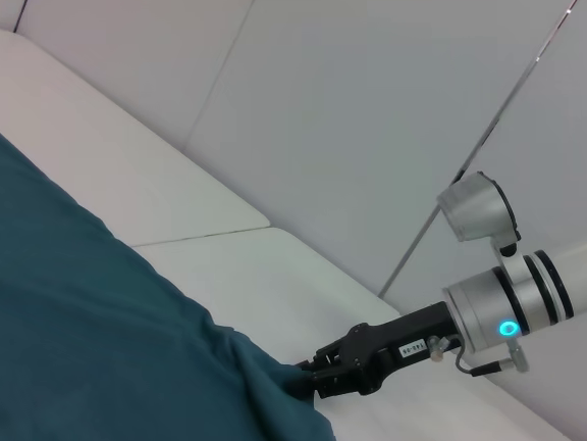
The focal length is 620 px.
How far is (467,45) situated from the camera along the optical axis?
2.502 ft

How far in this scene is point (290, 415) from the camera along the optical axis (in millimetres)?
477

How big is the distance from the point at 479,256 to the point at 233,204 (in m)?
0.340

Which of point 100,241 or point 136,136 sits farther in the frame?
point 136,136

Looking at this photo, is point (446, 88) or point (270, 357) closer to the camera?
point (270, 357)

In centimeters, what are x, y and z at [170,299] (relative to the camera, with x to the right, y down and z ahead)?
(-10.9, 7.1, 55.4)

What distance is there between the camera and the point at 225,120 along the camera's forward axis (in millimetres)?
941

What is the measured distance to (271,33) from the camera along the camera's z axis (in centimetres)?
89.0

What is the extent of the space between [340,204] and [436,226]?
0.447 ft

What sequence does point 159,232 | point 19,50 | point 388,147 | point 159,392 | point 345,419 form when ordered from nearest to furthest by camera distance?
point 159,392 < point 345,419 < point 159,232 < point 388,147 < point 19,50

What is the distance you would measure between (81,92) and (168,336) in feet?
2.015

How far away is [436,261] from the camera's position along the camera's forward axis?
80.6 centimetres

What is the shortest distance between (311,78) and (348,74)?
0.056m

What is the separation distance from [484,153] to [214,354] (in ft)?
1.436

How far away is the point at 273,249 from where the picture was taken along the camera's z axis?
2.643ft

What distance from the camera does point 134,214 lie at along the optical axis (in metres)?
0.686

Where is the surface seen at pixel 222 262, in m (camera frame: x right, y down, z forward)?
(-0.079, 0.047, 0.690)

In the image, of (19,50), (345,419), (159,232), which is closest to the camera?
(345,419)

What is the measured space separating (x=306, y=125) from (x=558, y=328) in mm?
420

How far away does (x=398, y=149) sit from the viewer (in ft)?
2.676

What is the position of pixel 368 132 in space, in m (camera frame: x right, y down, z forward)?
(0.100, -0.118, 0.834)

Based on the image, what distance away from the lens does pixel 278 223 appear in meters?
0.909

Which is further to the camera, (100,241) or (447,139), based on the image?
(447,139)
